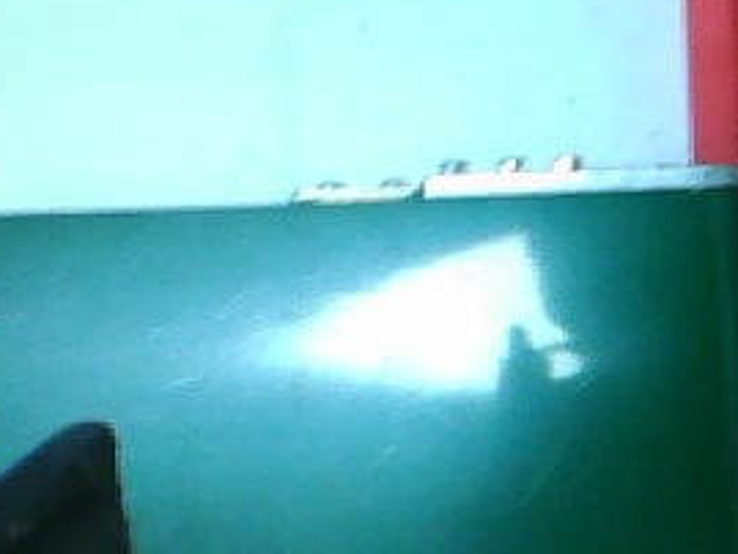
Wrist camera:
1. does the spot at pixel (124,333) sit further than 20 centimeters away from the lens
yep
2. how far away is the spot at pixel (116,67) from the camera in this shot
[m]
0.412 meters
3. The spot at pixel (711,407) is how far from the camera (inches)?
12.3 inches
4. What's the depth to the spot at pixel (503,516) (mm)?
321 millimeters
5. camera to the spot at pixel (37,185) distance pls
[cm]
41.4 centimeters
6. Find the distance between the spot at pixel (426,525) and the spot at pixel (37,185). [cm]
16.6 centimeters
